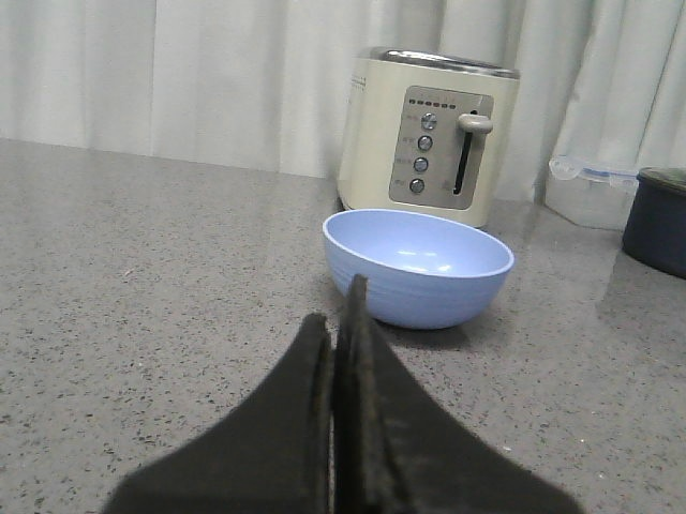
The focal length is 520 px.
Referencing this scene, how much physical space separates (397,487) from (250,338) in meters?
0.270

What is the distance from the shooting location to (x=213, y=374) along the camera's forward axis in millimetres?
281

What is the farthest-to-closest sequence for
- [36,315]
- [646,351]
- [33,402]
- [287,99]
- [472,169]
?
[287,99]
[472,169]
[646,351]
[36,315]
[33,402]

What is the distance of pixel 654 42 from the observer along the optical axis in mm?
740

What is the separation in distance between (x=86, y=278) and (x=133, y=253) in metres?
0.057

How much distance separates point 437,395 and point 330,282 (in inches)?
5.94

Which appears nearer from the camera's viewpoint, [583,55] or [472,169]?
[472,169]

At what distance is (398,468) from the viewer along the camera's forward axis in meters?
0.063

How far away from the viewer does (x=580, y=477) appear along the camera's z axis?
24.4 cm

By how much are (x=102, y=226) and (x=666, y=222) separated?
0.555 meters

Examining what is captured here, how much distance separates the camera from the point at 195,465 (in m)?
0.061

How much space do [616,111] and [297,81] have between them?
0.465 metres

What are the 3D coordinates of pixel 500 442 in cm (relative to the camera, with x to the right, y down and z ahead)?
(7.6, 10.2, 25.9)

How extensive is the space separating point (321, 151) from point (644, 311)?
46.6cm

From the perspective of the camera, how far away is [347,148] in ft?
1.917

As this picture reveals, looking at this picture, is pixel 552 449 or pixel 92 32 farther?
pixel 92 32

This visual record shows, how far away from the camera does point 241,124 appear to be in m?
0.741

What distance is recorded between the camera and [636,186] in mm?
666

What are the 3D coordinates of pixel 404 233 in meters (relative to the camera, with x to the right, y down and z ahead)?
(0.050, 0.001, 0.428)

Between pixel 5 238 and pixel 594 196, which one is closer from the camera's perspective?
pixel 5 238

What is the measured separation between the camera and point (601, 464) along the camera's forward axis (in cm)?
25.3

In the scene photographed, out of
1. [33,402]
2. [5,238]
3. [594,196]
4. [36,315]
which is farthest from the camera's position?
[594,196]

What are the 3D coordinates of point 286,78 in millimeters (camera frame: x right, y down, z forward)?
(-79, -213, 725)
